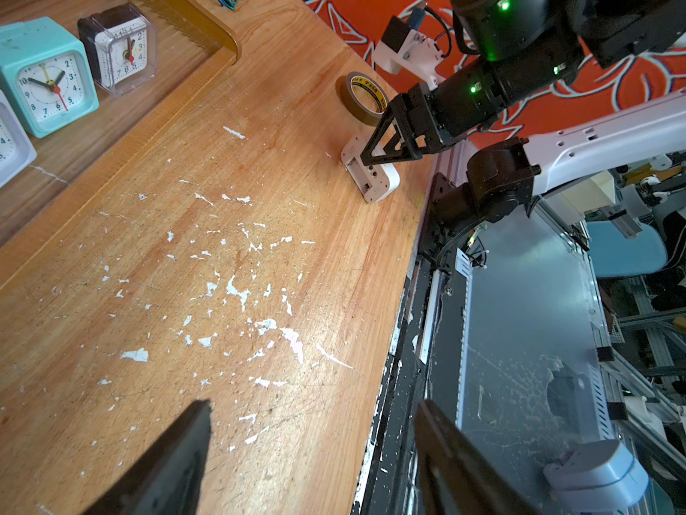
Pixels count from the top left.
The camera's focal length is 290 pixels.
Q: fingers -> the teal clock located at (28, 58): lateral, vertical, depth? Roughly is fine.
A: Roughly 193 millimetres left, 108 millimetres up and 169 millimetres forward.
